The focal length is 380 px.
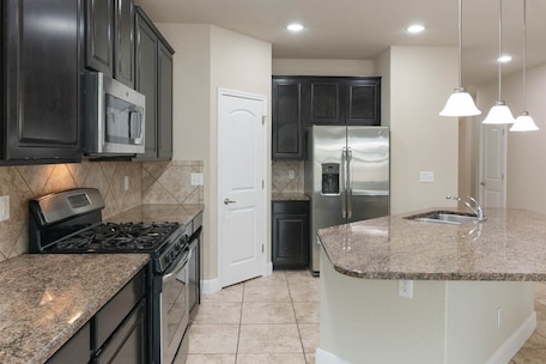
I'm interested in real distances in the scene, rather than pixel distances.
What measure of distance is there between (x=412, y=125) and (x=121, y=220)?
337 cm

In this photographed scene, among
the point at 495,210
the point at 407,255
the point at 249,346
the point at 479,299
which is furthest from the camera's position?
the point at 495,210

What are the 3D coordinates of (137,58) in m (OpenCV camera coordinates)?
(-0.95, -0.86, 2.57)

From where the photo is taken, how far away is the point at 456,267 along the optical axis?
1.62m

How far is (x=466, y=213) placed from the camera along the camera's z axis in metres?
3.28

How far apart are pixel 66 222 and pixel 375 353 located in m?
1.91

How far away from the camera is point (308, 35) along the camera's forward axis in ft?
13.2

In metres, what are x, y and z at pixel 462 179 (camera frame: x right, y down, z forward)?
(4.07, -0.08, 8.13)

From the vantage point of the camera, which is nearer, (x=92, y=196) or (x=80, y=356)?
(x=80, y=356)

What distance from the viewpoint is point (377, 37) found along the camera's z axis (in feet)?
13.5

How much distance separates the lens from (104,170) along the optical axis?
291 centimetres

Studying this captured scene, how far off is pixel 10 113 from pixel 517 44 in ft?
16.5

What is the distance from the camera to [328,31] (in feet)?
12.8

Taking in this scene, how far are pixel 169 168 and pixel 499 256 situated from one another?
289 centimetres

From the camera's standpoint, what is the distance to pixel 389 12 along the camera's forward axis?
338 cm

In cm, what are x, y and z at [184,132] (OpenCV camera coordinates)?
(-88, -50, 374)

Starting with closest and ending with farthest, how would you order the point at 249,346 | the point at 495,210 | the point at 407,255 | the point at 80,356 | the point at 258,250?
the point at 80,356, the point at 407,255, the point at 249,346, the point at 495,210, the point at 258,250

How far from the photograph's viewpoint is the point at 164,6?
10.6ft

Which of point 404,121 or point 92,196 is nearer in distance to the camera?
point 92,196

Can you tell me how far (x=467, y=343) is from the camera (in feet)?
6.76

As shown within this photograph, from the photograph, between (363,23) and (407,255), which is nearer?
(407,255)

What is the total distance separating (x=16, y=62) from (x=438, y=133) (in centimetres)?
430

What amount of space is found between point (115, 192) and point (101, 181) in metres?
0.28
